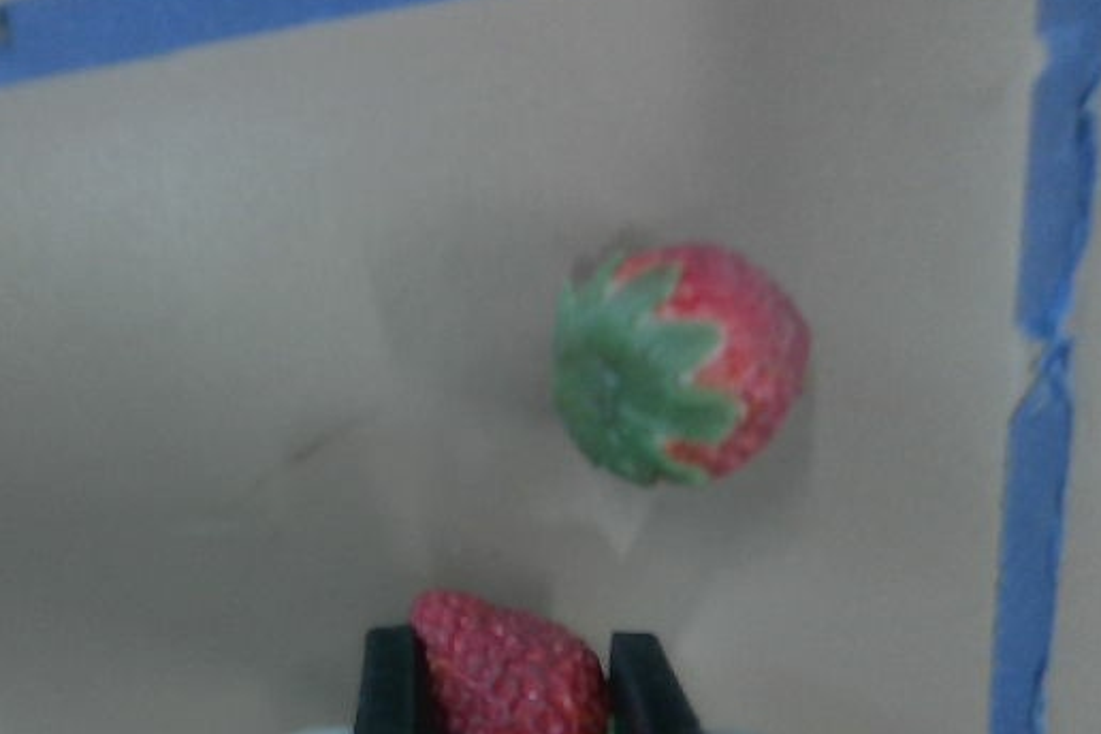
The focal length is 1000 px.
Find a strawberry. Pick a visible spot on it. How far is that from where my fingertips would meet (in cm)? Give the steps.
Where the fingertips would meet: pixel (515, 701), depth ≈ 15.9 cm
Strawberry: pixel (679, 344), depth ≈ 11.7 cm
Ahead = object depth - fingertip depth = 11.7 - 15.9 = -4.2 cm
Right of the fingertips ≈ 1.6 cm
Down from the fingertips ≈ -5.2 cm
Straight-line distance = √(ahead² + right² + down²) = √((-4.2)² + 1.6² + (-5.2)²) = 6.9 cm
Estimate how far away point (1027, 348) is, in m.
0.146
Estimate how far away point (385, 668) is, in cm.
14.3
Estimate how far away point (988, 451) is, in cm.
15.2
